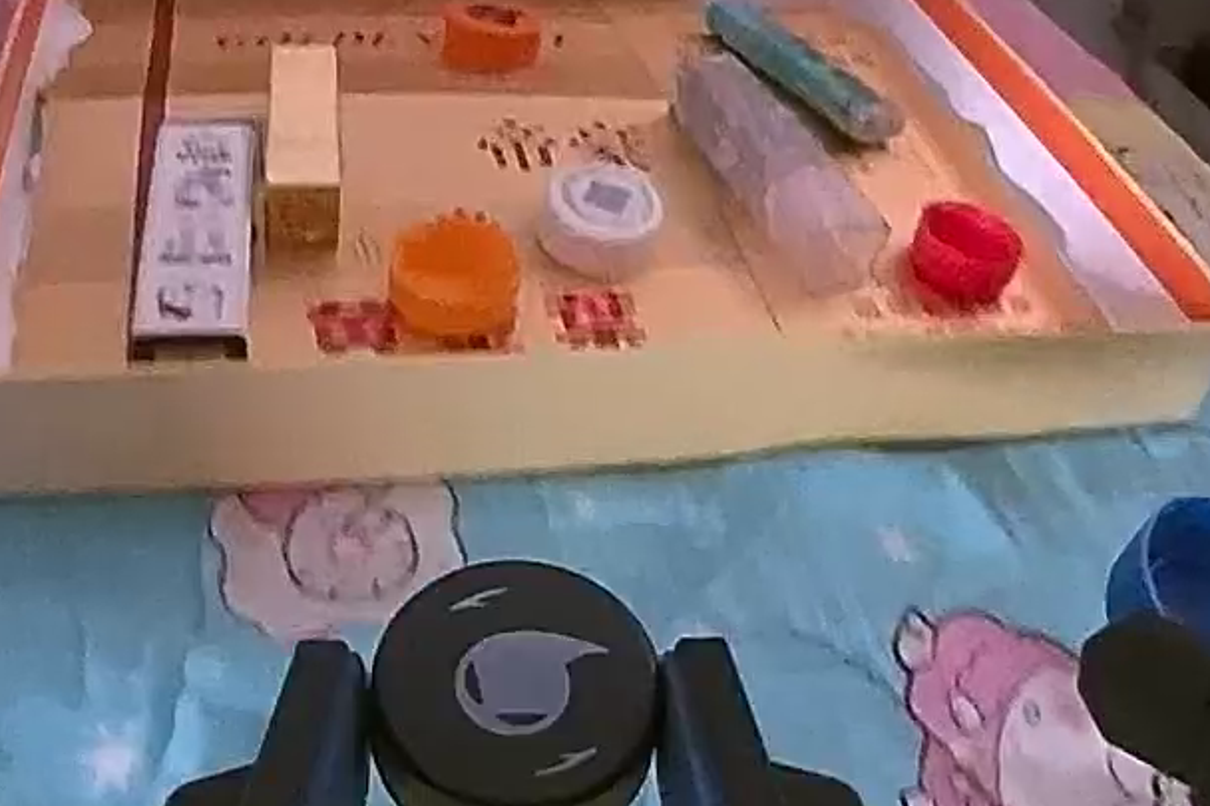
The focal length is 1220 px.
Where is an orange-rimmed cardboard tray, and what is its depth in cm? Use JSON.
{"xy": [532, 404], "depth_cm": 23.3}
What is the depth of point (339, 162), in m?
0.285
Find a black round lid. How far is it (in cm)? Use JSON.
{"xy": [514, 697], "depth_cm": 11.5}
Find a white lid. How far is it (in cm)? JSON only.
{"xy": [602, 215], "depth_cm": 29.2}
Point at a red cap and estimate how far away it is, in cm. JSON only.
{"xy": [968, 249], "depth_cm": 32.3}
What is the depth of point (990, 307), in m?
0.311
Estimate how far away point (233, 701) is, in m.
0.193
